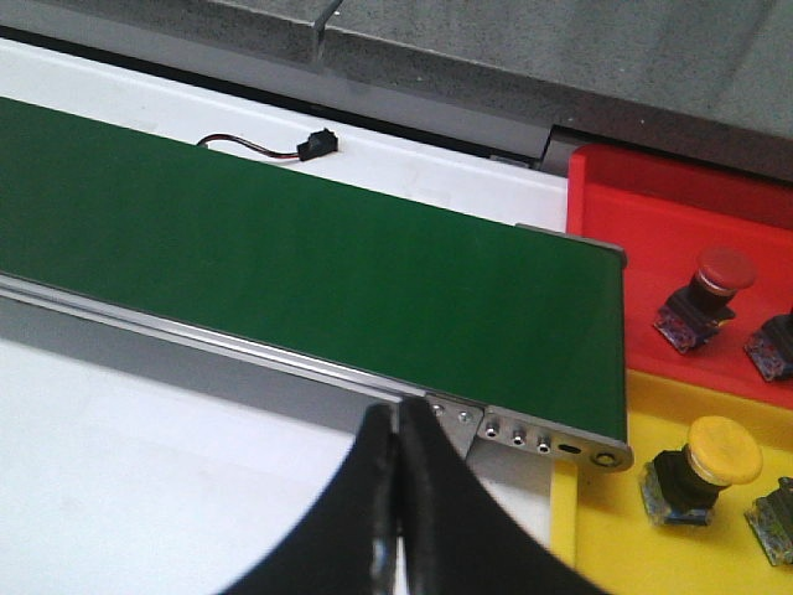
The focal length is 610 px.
[request] how wide would u say the yellow button at (x=725, y=453) is
I need it in centimeters. No need to be exact.
[reply] approximately 4 cm
[request] Which object, the yellow button at (x=725, y=453) or the red plastic tray at (x=667, y=210), has more distance to the camera?
[reply] the red plastic tray
[request] What is the depth value of the small black connector at (x=320, y=143)? I need it in centimeters. No need to be exact.
[reply] approximately 56 cm
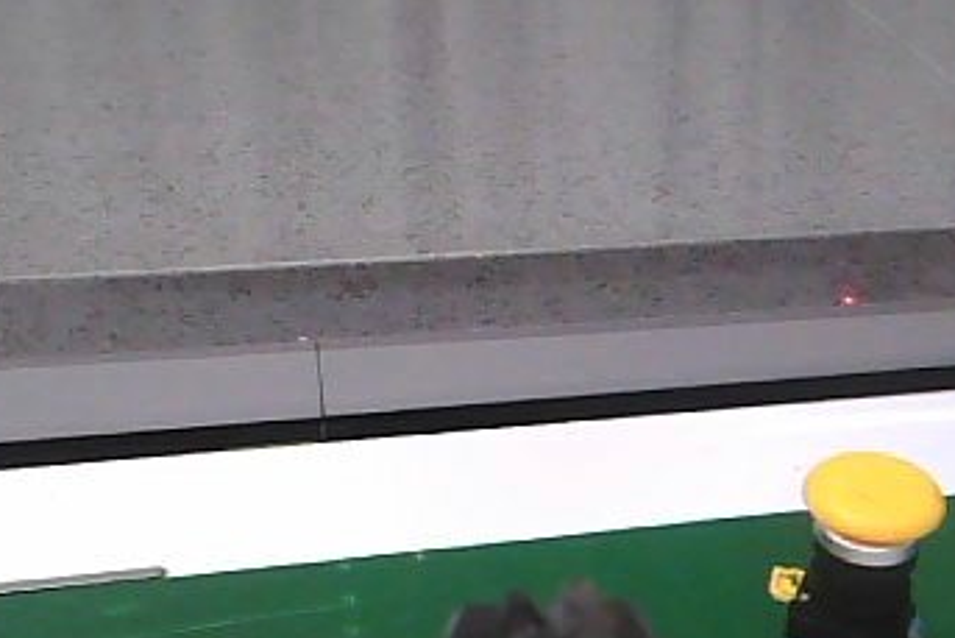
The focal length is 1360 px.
[request] What is the depth value of the yellow button at (x=870, y=497)? I need it in centimeters. No need to be exact.
[reply] approximately 37 cm
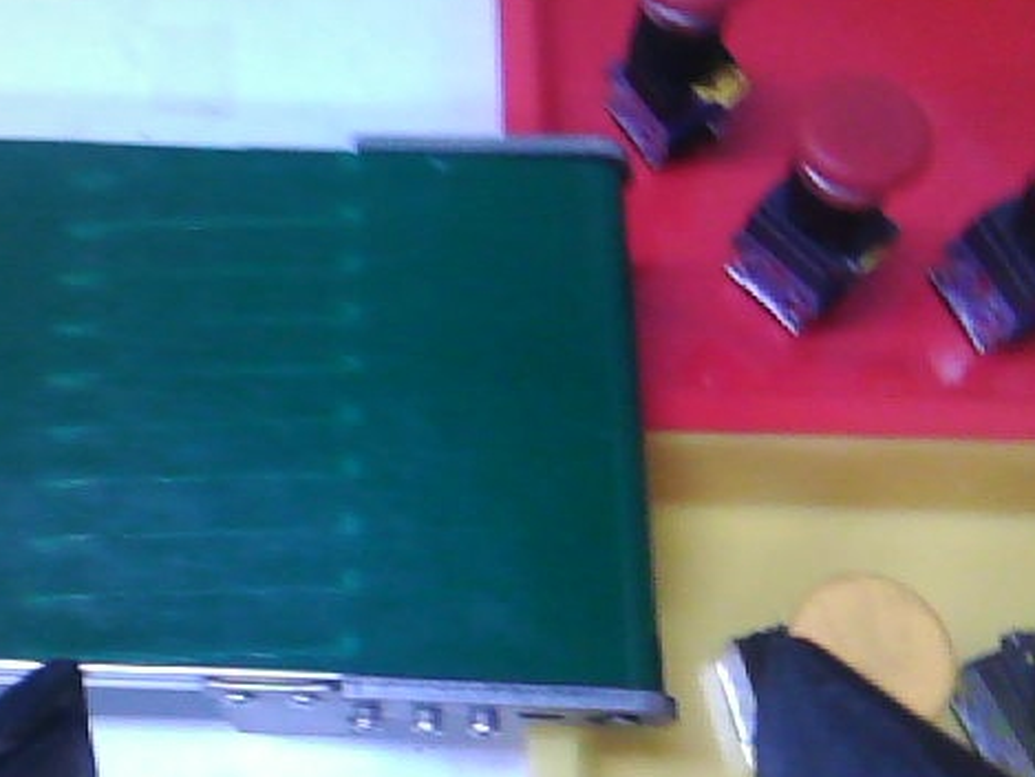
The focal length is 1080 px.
[request] What is the depth value of the yellow button at (x=868, y=621)? I need it in centimeters. No need to be exact.
[reply] approximately 26 cm
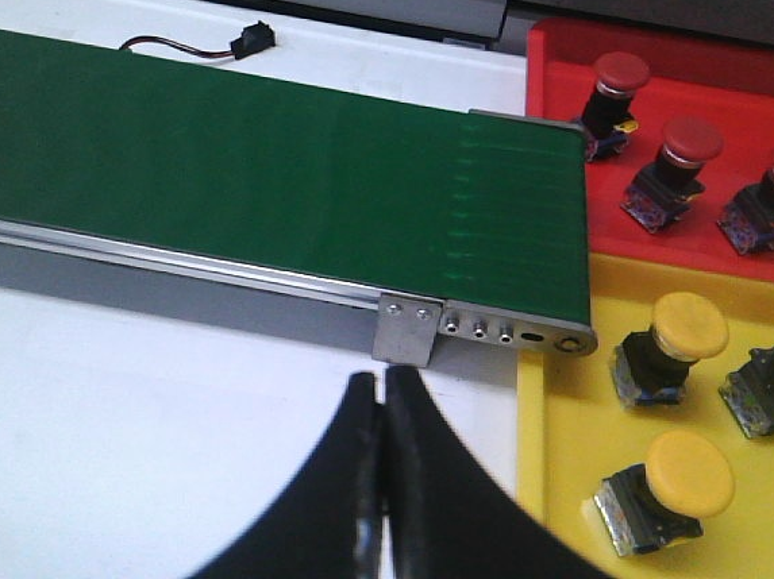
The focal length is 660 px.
[request] What is the depth value of the red plastic tray at (x=755, y=92)? I need it in centimeters. No need to be exact.
[reply] approximately 58 cm
